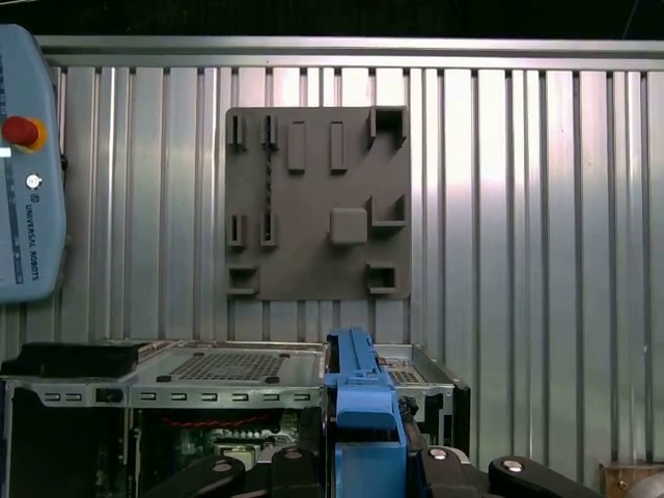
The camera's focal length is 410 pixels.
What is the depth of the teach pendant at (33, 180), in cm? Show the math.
Real size ~ 27.9 cm
Edge pixels: (33, 37), (33, 300)
Apparent size = 300 - 37 = 263 px
Depth = focal length * real size / apparent size = 410 * 27.9 / 263 = 43.5 cm
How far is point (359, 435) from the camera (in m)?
0.129
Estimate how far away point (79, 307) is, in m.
0.459
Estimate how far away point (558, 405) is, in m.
0.465
